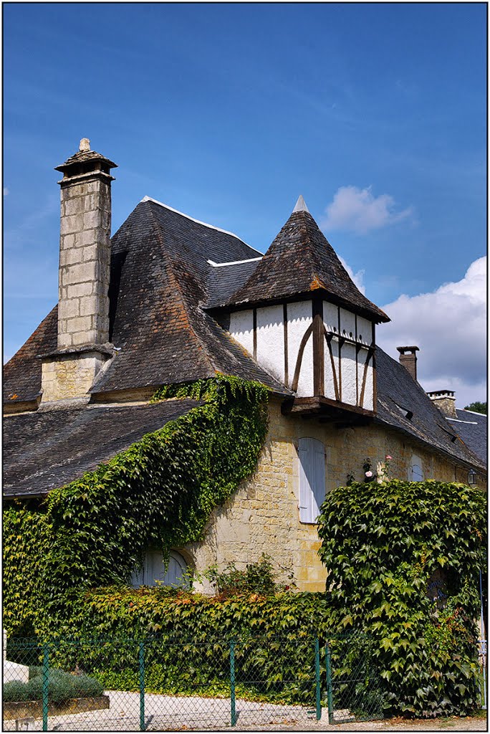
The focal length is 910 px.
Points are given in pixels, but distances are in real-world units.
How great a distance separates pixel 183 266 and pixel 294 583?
21.1ft

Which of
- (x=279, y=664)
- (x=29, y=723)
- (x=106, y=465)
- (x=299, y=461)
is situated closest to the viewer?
(x=29, y=723)

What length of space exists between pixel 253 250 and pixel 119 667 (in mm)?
13188

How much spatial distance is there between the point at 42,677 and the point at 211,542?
5131mm

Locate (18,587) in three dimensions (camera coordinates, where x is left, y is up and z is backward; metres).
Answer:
(3.01, -2.93, -12.05)

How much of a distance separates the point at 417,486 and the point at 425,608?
132 centimetres

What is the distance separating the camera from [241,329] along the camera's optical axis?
16.5m

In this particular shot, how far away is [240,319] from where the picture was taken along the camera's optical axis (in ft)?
54.4

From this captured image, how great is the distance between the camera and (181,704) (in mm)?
9984

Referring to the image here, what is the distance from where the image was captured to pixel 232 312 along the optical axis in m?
16.7

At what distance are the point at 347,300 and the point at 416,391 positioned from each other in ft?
32.8

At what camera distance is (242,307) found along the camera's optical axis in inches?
647

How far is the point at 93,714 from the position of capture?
30.3ft

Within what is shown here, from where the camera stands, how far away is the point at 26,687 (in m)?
8.95

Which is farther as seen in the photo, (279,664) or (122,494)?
(122,494)

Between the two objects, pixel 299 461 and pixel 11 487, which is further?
pixel 299 461

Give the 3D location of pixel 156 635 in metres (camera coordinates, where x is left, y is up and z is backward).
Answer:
(1.05, -3.20, -10.82)

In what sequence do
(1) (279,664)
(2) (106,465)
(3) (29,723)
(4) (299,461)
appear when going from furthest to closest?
(4) (299,461), (2) (106,465), (1) (279,664), (3) (29,723)

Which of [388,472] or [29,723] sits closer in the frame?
[29,723]

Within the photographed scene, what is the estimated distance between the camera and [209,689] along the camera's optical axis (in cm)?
1037

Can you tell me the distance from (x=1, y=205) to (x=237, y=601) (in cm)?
649

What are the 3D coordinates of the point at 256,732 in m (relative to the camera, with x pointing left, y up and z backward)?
(-0.10, -3.35, -8.33)

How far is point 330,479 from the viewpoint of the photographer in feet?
54.6
